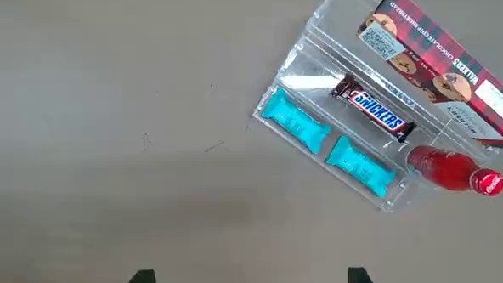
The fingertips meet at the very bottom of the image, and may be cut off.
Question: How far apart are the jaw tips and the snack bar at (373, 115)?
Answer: 41.1 centimeters.

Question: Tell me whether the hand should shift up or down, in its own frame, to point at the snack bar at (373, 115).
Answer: Up.

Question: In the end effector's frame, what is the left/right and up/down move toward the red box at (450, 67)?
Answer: Right: 20.8 centimeters, then up: 12.7 centimeters.

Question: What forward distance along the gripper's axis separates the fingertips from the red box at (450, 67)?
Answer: 23.0 centimeters.

